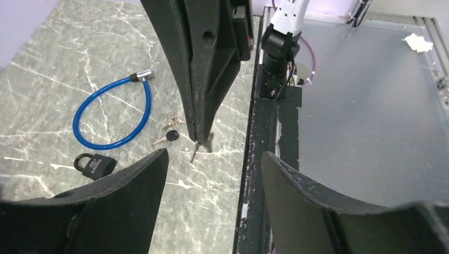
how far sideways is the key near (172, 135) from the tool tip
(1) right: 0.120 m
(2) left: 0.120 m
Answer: (2)
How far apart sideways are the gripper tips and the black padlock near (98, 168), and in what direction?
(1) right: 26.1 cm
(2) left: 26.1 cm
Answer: (2)
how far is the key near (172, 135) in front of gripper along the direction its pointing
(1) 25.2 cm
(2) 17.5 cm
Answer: (1)
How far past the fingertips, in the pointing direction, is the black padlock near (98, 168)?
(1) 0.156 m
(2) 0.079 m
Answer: (1)
